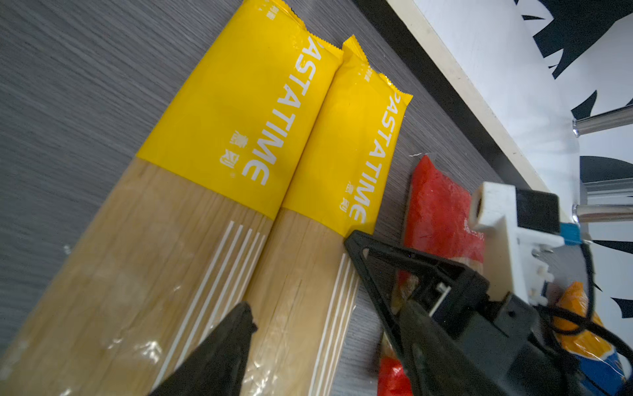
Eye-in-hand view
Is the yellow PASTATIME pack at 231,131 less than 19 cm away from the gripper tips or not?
yes

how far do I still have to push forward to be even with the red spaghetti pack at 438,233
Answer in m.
0.104 m

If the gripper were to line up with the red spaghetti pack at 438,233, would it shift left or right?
right

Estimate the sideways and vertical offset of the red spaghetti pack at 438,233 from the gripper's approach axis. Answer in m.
right by 0.108 m / down by 0.037 m

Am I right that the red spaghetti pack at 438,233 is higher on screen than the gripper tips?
yes

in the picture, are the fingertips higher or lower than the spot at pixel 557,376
higher

